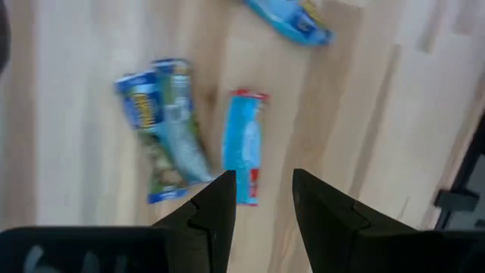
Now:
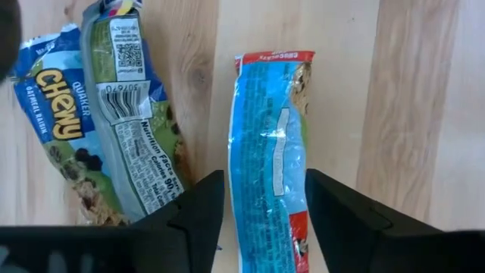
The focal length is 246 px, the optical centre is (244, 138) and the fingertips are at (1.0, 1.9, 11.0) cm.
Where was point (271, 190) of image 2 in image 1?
[242, 157]
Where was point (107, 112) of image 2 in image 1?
[169, 117]
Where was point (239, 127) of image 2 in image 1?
[229, 128]
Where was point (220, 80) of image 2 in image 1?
[221, 100]
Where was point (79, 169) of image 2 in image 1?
[152, 142]
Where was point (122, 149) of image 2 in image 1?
[175, 136]
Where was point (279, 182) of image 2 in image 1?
[246, 153]
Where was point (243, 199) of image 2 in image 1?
[229, 160]
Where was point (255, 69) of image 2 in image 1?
[240, 100]
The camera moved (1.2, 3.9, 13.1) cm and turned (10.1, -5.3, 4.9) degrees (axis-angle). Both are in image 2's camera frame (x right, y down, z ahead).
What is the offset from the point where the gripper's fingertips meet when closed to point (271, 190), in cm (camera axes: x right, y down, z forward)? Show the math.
In image 1: (242, 157)
Lens distortion: small, but the point shifts too little to triangulate reliably
Estimated depth ≈ 11.5 cm
Right of the camera = (x − centre x) × depth ÷ focal length = (271 − 244) × 11.5 ÷ 246 = 1.3 cm
Down from the camera = (y − centre y) × depth ÷ focal length = (190 − 138) × 11.5 ÷ 246 = 2.4 cm
Offset = (right, down, depth) − fingertips = (1.3, 2.4, 11.5) − (1.0, 1.9, 11.0) = (0.3, 0.5, 0.5) cm
If I closed now, would that point be between the fingertips? yes
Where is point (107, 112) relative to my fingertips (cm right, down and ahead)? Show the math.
In image 1: (169, 117)
Lens distortion: small
Corrected for the turn = (169, 117) rotated by (-10.1, 5.3, -4.9) degrees = (193, 166)
Parallax in x = 193 − 107 = 86 px
Pixels from centre = 193 − 244 = -51 px
Depth = (focal length × move right − pixels from centre × move ahead) ÷ parallax = (246 × 1.2 − (-51) × 13.1) ÷ 86 = (295.2 − (-668.1)) ÷ 86 = 963.3 ÷ 86 = 11.2 cm
Right of the camera = (x − centre x) × depth ÷ focal length = (107 − 244) × 11.2 ÷ 246 = -6.2 cm
Down from the camera = (y − centre y) × depth ÷ focal length = (112 − 138) × 11.2 ÷ 246 = -1.2 cm
Offset = (right, down, depth) − fingertips = (-6.2, -1.2, 11.2) − (1.0, 1.9, 11.0) = (-7.2, -3.1, 0.2) cm
If I closed now, would that point be between the fingertips? no
